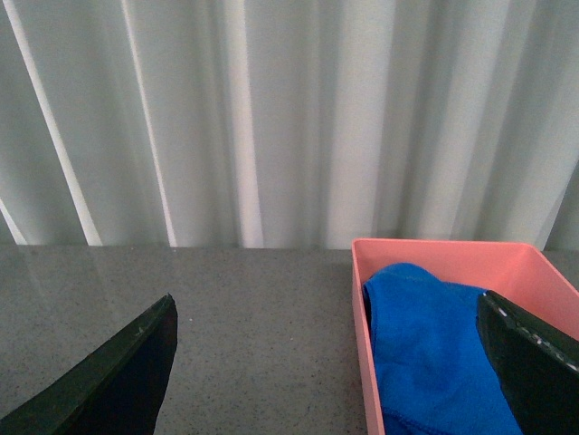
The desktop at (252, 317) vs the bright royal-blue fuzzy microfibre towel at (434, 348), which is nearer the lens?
The bright royal-blue fuzzy microfibre towel.
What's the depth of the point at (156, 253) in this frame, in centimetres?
Roughly 66.4 cm.
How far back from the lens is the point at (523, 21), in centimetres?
Roughly 48.7 cm.
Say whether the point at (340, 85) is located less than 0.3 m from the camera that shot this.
No.
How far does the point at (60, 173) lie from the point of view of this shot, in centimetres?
Roughly 63.9 cm.
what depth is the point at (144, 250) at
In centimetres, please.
Roughly 67.4 cm.
